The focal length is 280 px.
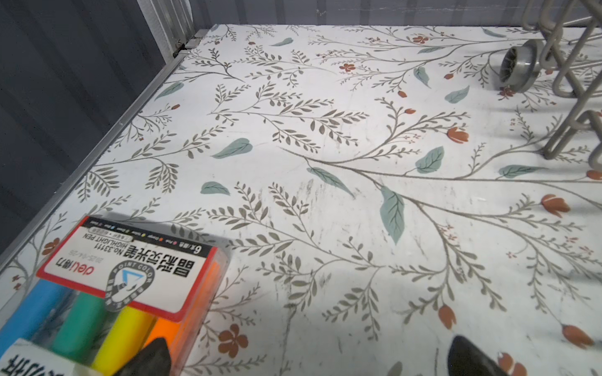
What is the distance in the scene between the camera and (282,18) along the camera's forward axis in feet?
1.28

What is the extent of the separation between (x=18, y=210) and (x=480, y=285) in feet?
1.20

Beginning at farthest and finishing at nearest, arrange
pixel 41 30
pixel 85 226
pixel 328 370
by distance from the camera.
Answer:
1. pixel 41 30
2. pixel 85 226
3. pixel 328 370

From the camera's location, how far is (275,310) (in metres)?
0.15

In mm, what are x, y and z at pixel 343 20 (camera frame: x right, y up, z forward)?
(57, 208, 376)

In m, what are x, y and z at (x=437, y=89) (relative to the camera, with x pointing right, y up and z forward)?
(0.123, 0.082, 0.248)

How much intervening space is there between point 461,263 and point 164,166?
0.707ft

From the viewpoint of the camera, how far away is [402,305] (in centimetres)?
14.2

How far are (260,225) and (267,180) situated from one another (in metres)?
0.04

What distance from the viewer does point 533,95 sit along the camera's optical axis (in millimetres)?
230

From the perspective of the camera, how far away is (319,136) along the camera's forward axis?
0.23 meters

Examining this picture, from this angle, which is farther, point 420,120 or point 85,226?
point 420,120

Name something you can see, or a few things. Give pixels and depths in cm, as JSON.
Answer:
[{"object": "highlighter pack", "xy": [116, 310], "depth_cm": 13.8}]

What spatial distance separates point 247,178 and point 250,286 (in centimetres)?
7.7

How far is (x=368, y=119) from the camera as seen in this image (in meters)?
0.23

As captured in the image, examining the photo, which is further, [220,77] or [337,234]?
[220,77]

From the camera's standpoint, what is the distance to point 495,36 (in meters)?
0.29

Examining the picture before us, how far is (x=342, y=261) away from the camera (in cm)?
15.9
